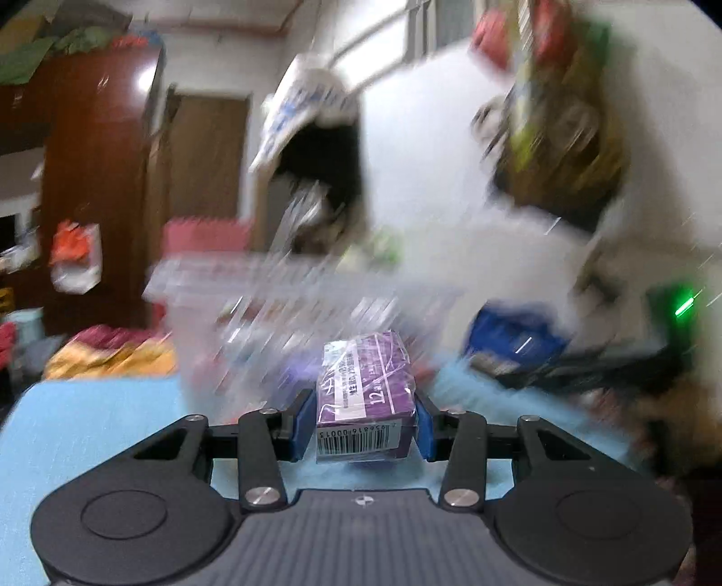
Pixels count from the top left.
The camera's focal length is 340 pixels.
How far does the camera sit from the purple plastic-wrapped box @ column 365, row 397?
[A] 0.205 metres
[B] 0.295 metres
[C] 0.143 metres
[D] 0.099 metres
Answer: C
Report the point-to-point distance between the purple plastic-wrapped box @ column 365, row 397 and the blue table @ column 90, row 424.
[A] 0.125 metres
[B] 0.248 metres
[C] 0.491 metres
Answer: B
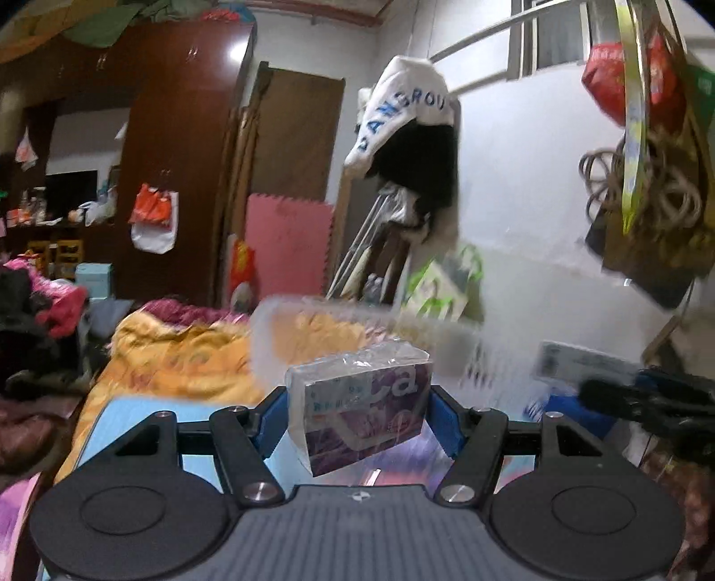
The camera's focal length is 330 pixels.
How far does the camera sit from the surface at column 369, row 271?
[A] 1.875 metres
[B] 0.894 metres
Answer: A
Report the point-to-point distance between the surface at column 99, row 316 and the yellow quilt @ column 178, row 357.
[A] 0.952 metres
[B] 0.501 metres
Answer: B
